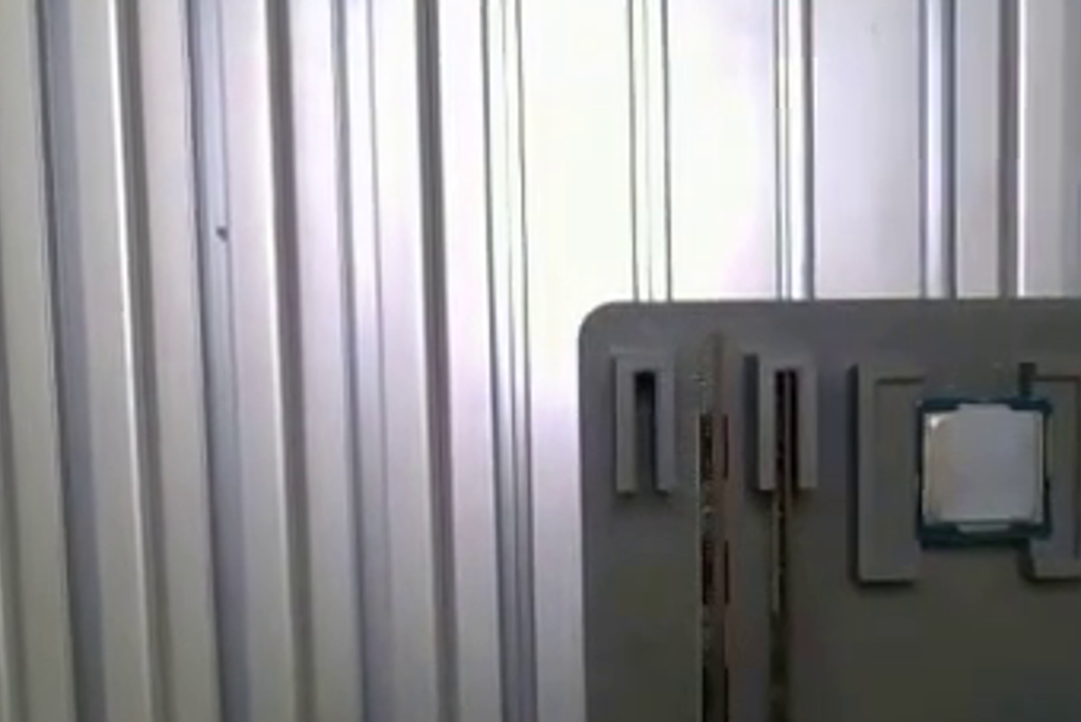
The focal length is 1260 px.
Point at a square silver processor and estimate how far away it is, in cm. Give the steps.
Location: (980, 450)
Edges: (984, 402), (984, 535)
Size in the image = 535 - 402 = 133 px
True size ≈ 3.5 cm
Depth = focal length · true size / size in the image = 1260 · 3.5 / 133 = 33.2 cm
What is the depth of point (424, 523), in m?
0.345
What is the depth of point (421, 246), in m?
0.338
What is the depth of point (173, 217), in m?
0.336
